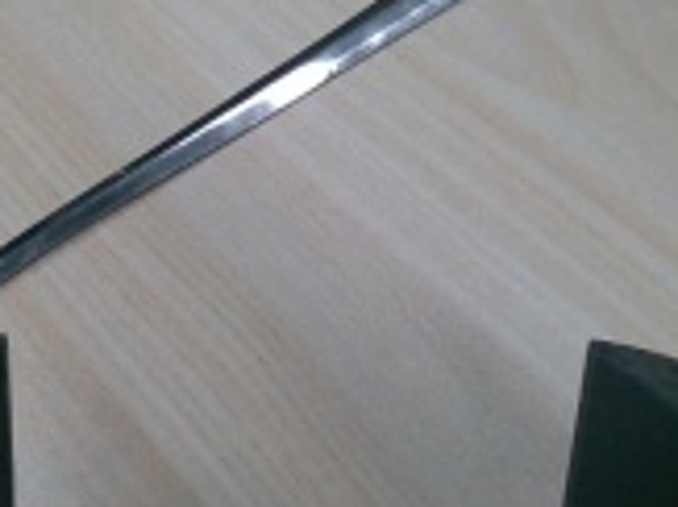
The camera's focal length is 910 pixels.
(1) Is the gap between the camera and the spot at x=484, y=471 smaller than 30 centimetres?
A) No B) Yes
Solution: B
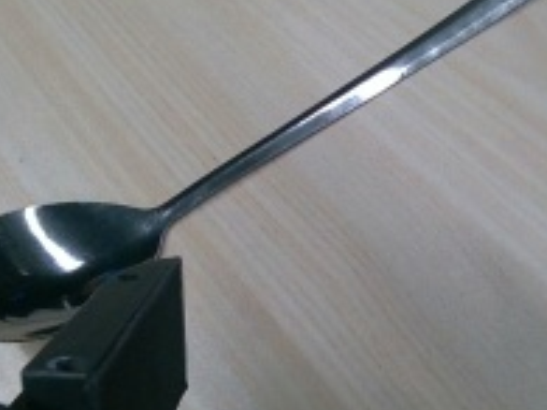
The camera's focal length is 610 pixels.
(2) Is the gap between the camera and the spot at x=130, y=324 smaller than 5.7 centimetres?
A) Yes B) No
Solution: B
